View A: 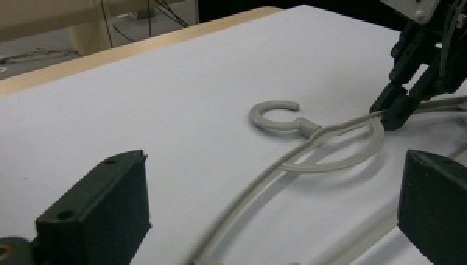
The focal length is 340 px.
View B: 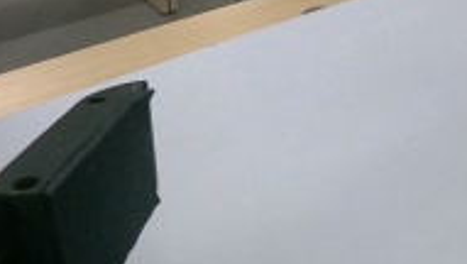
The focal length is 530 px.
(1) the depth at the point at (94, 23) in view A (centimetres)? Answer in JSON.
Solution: {"result_cm": 172.9}
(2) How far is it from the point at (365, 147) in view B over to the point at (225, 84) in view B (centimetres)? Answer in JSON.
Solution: {"result_cm": 13.8}
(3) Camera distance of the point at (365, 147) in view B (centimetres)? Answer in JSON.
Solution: {"result_cm": 39.3}
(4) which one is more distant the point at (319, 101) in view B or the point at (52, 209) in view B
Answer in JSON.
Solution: {"result": "point at (319, 101) in view B"}
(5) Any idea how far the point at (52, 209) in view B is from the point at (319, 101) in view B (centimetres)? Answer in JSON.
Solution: {"result_cm": 38.3}
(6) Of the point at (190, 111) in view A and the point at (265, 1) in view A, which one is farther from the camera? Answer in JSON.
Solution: {"result": "point at (265, 1) in view A"}
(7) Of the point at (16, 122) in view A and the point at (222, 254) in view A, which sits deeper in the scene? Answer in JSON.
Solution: {"result": "point at (16, 122) in view A"}
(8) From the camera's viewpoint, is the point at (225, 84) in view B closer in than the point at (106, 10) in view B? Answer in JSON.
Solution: {"result": true}
